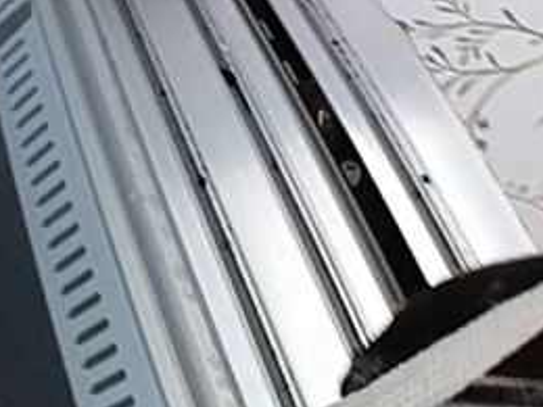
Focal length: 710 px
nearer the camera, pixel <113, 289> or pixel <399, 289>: pixel <399, 289>
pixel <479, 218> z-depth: 22 centimetres
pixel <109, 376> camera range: 26 centimetres
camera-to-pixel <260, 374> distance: 24 centimetres
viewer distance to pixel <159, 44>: 29 centimetres
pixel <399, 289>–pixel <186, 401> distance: 8 centimetres
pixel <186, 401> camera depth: 24 centimetres
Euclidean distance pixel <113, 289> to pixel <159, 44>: 10 centimetres
